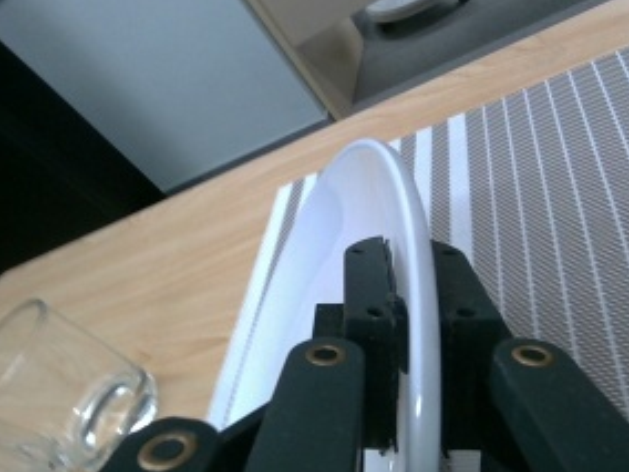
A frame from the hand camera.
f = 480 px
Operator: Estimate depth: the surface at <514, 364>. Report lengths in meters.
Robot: roughly 0.065 m
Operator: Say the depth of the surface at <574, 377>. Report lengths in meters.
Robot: roughly 0.061 m
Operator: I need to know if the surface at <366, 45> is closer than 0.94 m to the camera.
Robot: no
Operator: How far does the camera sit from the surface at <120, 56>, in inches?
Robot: roughly 61.9 in
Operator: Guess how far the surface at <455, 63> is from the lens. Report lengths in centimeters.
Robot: roughly 148.0 cm
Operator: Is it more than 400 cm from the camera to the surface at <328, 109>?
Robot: no
